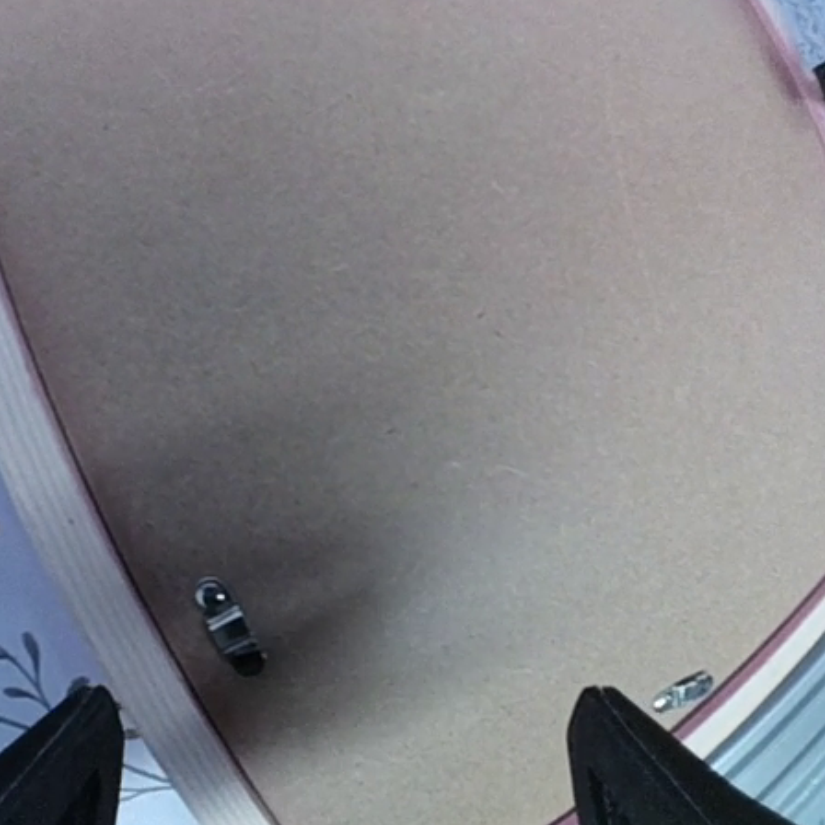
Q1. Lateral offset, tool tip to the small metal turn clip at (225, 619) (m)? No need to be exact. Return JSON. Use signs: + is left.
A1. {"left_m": 0.03}

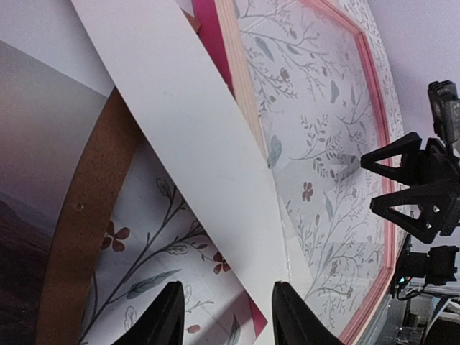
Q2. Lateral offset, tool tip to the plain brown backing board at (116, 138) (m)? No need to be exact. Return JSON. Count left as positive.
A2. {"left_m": 0.05}

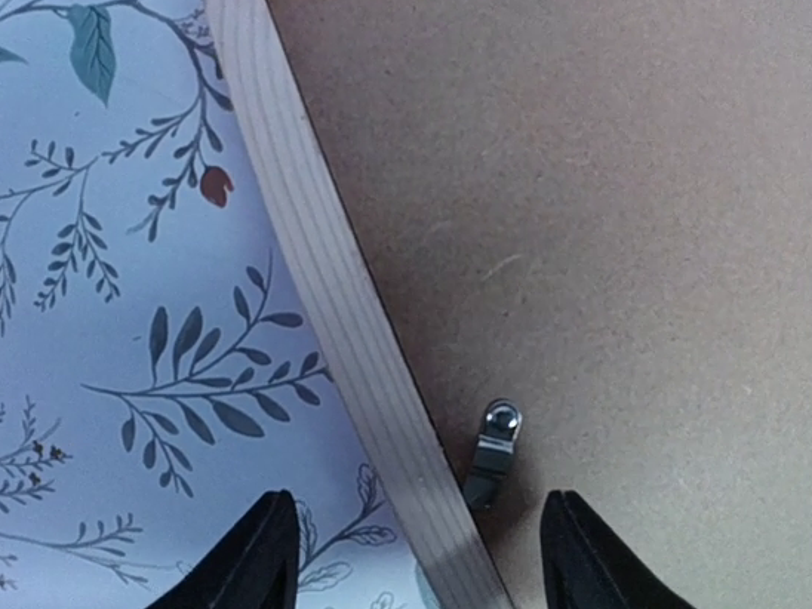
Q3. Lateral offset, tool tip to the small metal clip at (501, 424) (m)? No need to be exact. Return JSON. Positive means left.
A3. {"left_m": -0.02}

